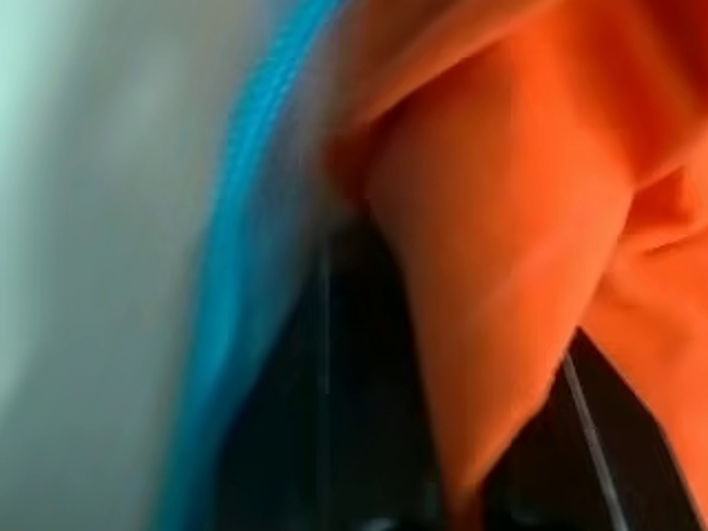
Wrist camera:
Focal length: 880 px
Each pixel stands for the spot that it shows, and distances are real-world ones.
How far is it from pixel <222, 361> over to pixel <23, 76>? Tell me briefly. It comes to 0.031m.
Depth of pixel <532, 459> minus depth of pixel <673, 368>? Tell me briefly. Around -0.056m, I think.
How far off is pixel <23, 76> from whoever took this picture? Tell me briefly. About 0.076m from the camera.
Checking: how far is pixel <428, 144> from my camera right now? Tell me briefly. Roughly 0.067m from the viewpoint.
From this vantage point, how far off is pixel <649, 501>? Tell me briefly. Close to 0.063m.
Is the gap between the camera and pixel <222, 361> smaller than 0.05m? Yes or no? no
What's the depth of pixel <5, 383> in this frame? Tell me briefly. I'd estimate 0.075m.
